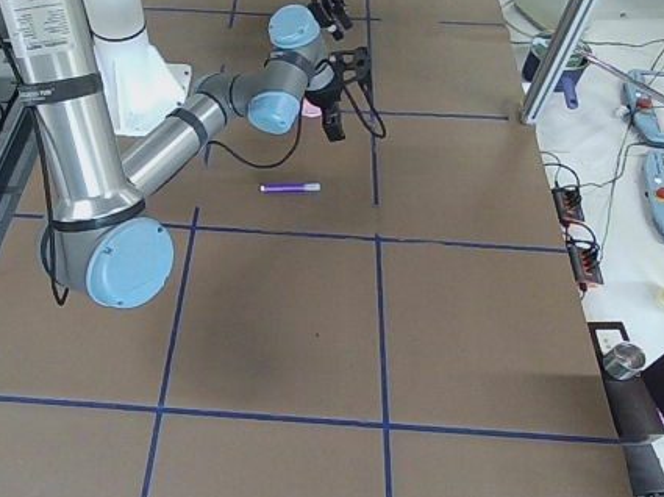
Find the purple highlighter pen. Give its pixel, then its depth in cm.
(300, 188), 131.4 cm
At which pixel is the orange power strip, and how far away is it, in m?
(569, 203), 1.375 m
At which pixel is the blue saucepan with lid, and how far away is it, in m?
(580, 57), 1.629 m
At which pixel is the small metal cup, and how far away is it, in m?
(625, 361), 1.095 m
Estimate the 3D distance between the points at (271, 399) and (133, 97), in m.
0.812
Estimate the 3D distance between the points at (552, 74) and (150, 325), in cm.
103.9
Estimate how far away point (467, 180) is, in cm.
134.4
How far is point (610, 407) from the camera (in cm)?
104.0
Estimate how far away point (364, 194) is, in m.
1.308
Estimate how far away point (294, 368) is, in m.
1.069
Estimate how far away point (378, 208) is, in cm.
129.0
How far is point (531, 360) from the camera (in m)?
1.082
